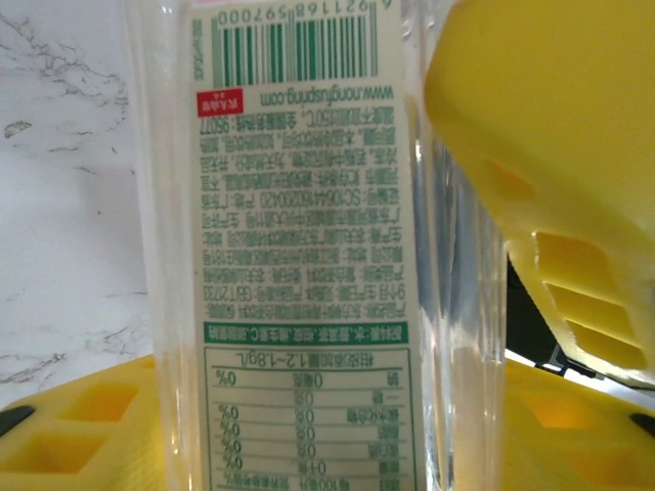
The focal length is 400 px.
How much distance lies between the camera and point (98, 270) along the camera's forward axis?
7.82 inches

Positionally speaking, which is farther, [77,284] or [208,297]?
[77,284]

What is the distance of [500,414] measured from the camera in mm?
68

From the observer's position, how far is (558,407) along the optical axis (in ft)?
0.23

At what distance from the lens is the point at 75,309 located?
18.4 cm

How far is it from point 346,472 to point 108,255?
19.1 centimetres

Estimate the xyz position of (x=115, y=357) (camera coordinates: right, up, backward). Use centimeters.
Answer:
(-10.3, -5.6, -19.4)

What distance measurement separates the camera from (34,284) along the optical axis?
0.562ft

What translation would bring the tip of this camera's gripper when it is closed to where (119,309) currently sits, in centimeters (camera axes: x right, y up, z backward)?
(-10.6, -0.4, -10.8)

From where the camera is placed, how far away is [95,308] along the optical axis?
192 mm

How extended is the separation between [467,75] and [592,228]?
0.066 ft

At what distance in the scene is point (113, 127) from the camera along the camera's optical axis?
9.02 inches

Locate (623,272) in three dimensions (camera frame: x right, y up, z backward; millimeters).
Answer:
(32, -3, -42)

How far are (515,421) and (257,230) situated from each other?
0.05m

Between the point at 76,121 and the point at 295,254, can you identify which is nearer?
the point at 295,254

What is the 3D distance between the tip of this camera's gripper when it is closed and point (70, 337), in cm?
14.3

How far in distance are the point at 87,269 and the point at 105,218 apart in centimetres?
3.1

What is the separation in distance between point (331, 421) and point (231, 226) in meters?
0.03

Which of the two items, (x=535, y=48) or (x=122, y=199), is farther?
(x=122, y=199)

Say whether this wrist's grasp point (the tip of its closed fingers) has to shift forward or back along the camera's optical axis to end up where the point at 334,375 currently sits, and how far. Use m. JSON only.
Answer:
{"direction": "back", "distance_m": 0.039}

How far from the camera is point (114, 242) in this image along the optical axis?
0.691ft

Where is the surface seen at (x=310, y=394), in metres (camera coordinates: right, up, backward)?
(-0.002, -0.021, -0.056)

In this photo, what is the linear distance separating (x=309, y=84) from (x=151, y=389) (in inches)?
2.31

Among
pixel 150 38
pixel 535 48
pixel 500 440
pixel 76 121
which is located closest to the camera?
pixel 535 48

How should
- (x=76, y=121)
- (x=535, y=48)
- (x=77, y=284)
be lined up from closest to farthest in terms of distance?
1. (x=535, y=48)
2. (x=77, y=284)
3. (x=76, y=121)

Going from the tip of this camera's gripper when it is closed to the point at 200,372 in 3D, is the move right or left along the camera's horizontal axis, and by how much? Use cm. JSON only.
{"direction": "left", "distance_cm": 1.9}

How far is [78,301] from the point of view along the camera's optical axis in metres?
0.19
